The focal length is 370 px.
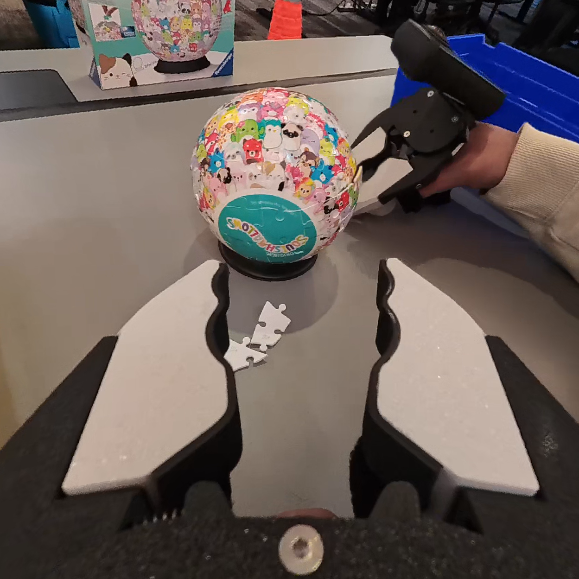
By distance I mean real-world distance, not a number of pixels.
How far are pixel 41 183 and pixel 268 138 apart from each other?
0.25 metres

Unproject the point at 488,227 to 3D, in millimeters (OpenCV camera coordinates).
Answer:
(229, -70, 417)

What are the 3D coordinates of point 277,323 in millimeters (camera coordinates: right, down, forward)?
(-9, 27, 290)

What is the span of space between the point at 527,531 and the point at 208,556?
45 millimetres

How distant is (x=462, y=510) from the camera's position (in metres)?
0.06

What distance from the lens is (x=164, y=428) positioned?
0.230 feet

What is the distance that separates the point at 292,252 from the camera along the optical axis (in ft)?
0.89

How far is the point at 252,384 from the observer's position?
257mm

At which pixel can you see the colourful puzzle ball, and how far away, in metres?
(274, 178), 0.234 metres

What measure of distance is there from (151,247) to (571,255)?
394 millimetres

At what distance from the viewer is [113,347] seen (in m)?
0.09

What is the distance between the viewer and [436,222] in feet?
1.34

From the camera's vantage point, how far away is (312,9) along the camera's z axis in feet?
10.63

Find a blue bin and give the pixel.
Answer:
(537,101)

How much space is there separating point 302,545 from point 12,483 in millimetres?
48

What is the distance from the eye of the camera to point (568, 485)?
0.06 m

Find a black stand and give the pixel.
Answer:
(267, 269)
